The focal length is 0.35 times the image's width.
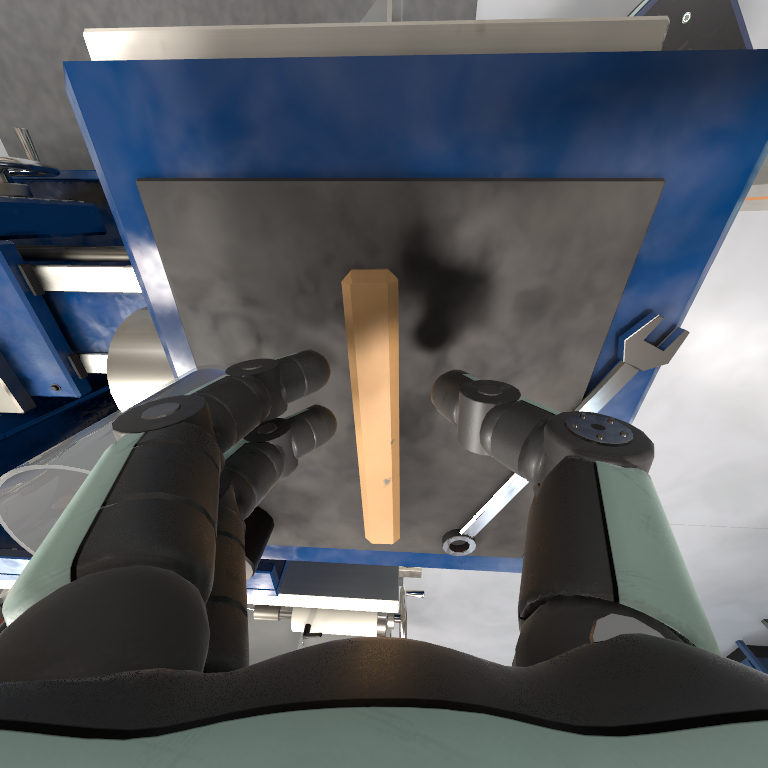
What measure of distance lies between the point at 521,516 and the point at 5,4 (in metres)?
2.183

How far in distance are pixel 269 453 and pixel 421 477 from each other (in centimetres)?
15.5

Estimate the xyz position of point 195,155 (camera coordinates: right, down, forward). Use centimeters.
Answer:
(-9.7, -11.7, 15.3)

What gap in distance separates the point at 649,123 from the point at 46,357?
2.784ft

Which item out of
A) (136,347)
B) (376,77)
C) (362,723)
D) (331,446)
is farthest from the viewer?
(136,347)

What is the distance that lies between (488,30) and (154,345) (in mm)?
357

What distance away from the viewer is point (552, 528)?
0.064 metres

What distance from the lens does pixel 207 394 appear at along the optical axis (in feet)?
0.326

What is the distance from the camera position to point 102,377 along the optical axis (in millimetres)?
961

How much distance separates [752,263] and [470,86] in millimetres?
2007

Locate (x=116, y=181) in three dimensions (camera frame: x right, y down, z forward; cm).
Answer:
(-14.4, -10.9, 16.1)

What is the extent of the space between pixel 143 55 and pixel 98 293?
0.539m

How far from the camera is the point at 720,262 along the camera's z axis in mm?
1316

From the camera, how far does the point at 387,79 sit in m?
0.136

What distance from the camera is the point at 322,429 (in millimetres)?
148

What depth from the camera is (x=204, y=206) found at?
0.527ft

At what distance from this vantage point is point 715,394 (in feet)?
5.319

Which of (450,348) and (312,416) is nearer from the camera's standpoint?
(312,416)

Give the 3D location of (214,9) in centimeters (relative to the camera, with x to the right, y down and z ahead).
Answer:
(-58.0, -128.2, 102.2)

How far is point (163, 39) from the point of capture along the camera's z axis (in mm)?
151

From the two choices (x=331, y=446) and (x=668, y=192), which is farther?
(x=331, y=446)

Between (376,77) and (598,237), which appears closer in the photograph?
(376,77)

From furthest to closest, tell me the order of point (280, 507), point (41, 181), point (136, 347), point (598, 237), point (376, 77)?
point (41, 181) → point (136, 347) → point (280, 507) → point (598, 237) → point (376, 77)
